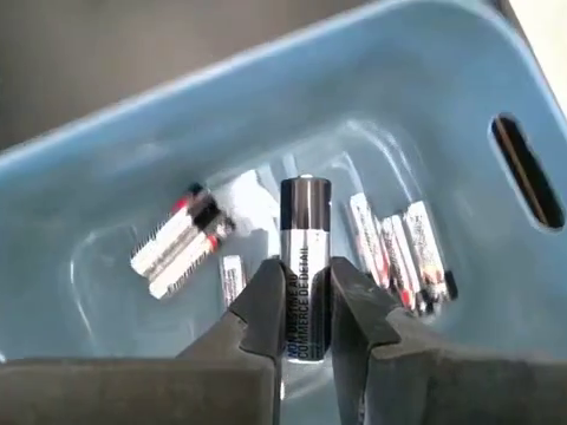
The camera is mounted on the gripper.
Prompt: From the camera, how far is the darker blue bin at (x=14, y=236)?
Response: 5.2 in

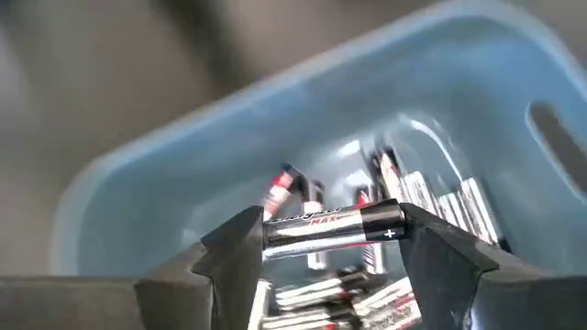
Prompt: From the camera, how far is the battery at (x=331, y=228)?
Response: 3.8 in

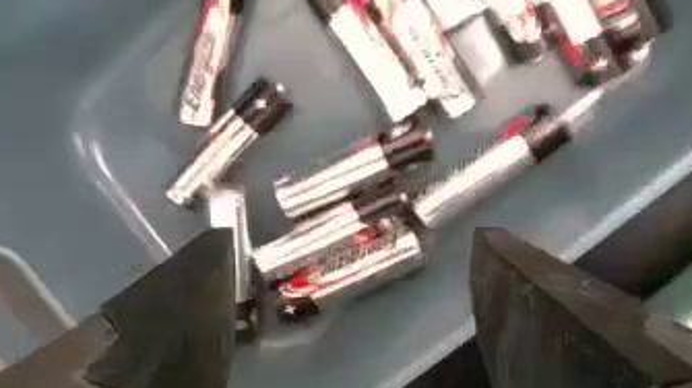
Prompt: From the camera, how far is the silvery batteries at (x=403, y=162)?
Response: 7.5 in

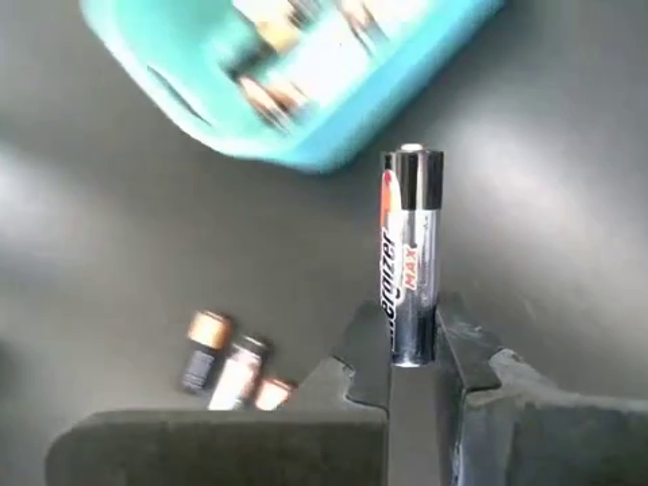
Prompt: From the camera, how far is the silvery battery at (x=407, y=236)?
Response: 3.7 in

